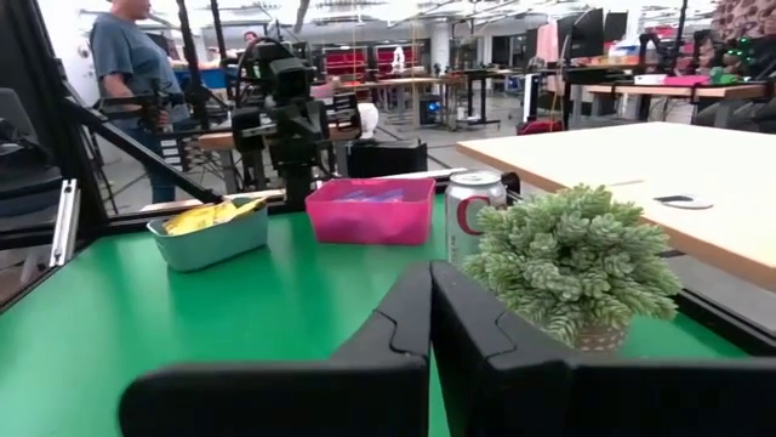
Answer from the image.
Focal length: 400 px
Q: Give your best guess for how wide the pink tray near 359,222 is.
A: I'd put it at 18.6 cm.
